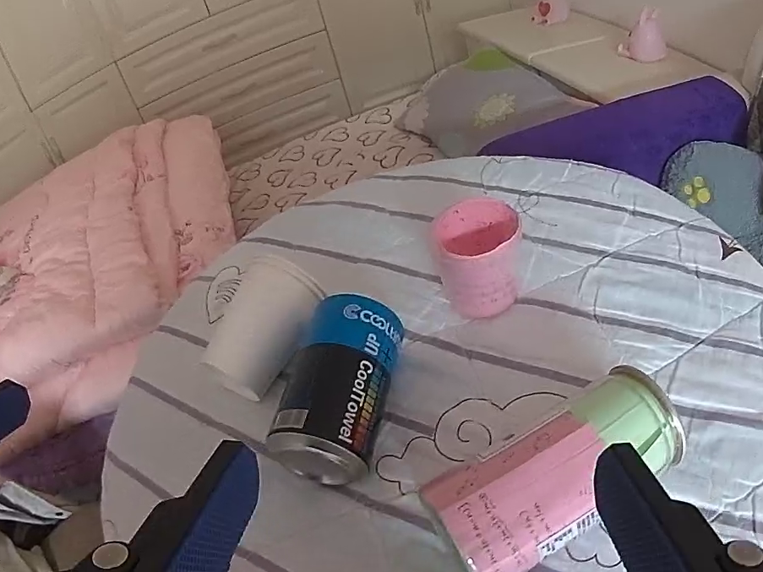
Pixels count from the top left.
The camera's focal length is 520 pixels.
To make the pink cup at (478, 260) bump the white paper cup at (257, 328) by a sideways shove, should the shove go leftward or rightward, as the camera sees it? leftward
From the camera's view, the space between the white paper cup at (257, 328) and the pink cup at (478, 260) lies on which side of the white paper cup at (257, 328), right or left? right
